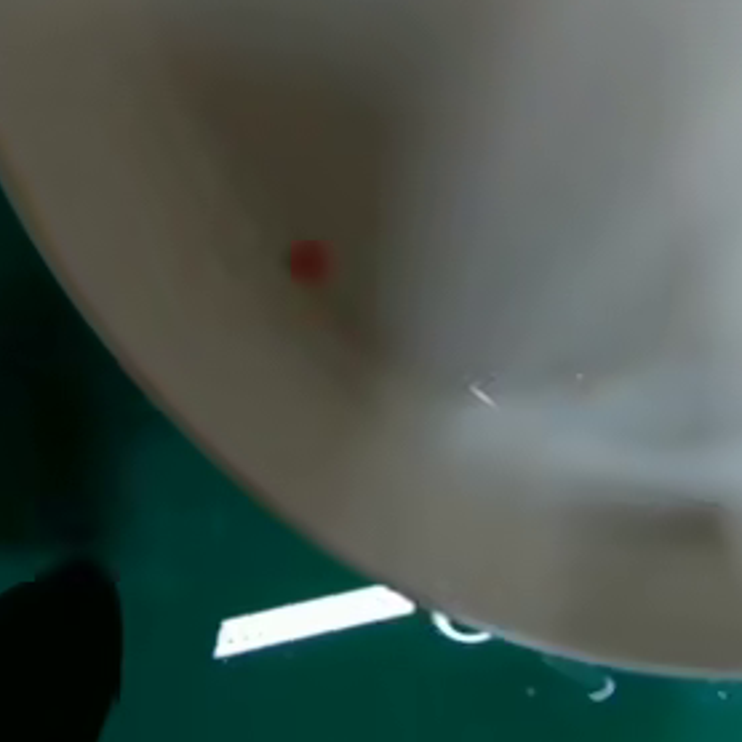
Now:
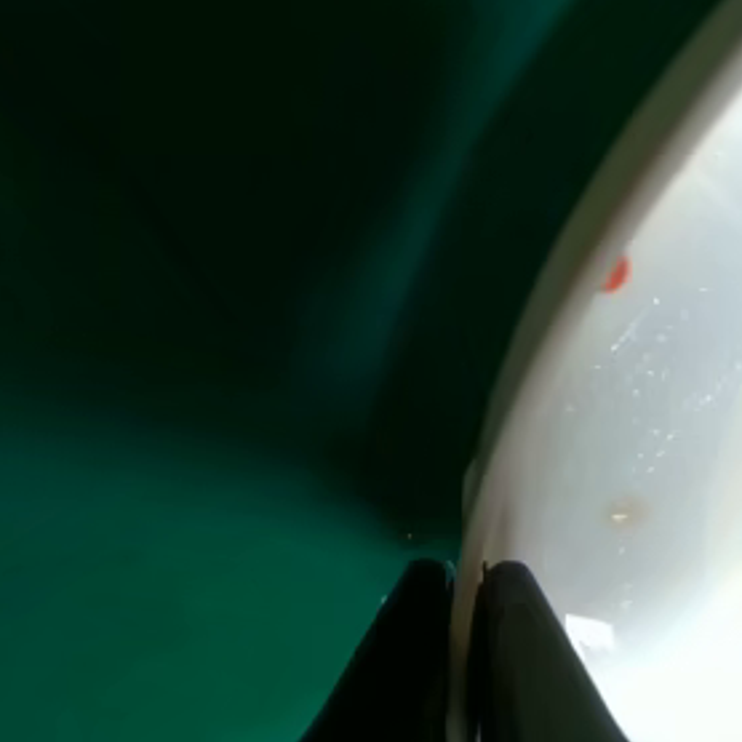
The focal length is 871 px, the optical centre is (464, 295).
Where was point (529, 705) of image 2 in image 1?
on the gripper
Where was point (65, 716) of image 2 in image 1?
out of view
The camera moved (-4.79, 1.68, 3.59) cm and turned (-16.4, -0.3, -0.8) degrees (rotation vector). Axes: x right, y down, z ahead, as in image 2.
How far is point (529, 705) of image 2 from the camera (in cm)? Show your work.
Match in image 1: it moves with the camera, so can't triangulate
Depth ≈ 6.3 cm
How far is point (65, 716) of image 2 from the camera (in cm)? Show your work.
Match in image 1: out of view, so can't triangulate
Depth ≈ 11.4 cm
